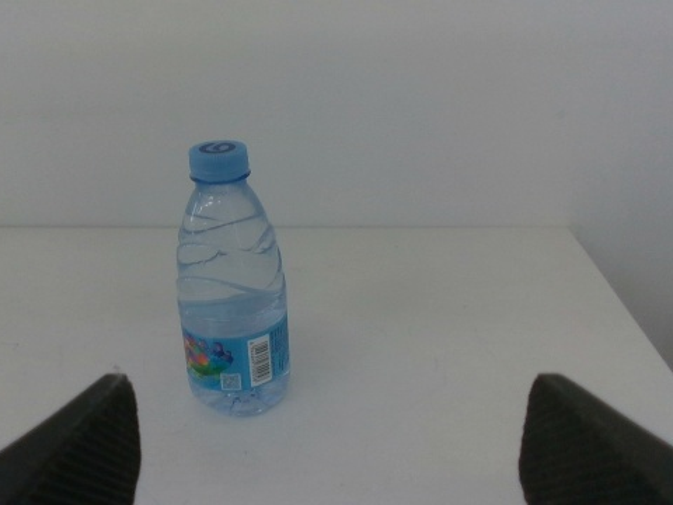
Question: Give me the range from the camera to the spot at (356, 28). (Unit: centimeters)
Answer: Its depth is about 56 centimeters.

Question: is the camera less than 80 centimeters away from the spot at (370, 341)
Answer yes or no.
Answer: Yes

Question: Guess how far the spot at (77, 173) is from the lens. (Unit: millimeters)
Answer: About 623 millimeters from the camera.

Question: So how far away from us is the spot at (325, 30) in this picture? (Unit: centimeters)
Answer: Around 56 centimeters.

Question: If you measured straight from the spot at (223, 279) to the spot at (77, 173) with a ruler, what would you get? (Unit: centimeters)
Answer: Approximately 35 centimeters.

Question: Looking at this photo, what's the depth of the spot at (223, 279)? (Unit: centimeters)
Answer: Roughly 35 centimeters from the viewpoint.

